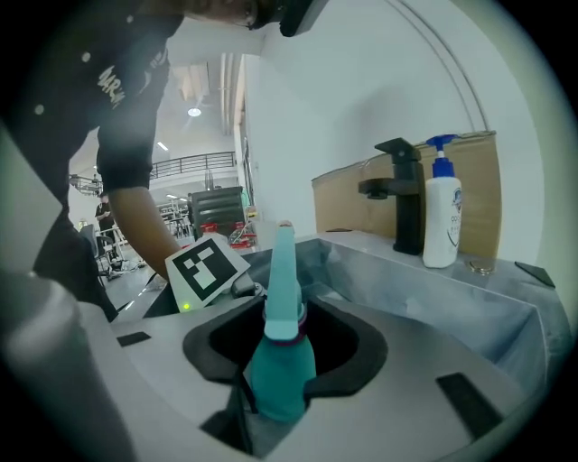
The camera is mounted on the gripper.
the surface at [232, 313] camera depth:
0.071 metres
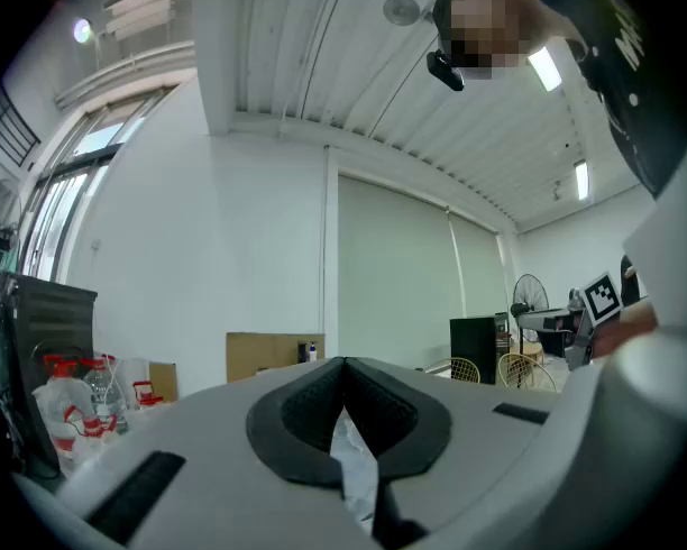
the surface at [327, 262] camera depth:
1.191 metres
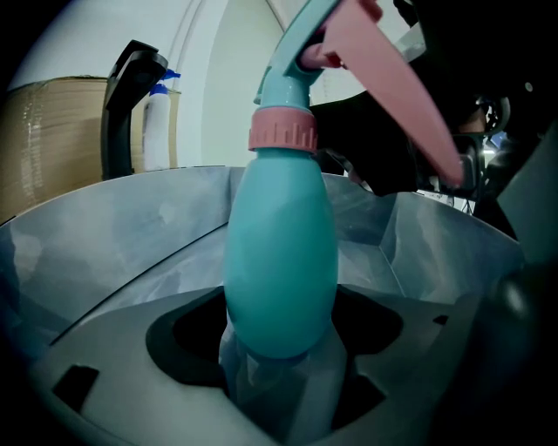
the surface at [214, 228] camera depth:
0.274 metres
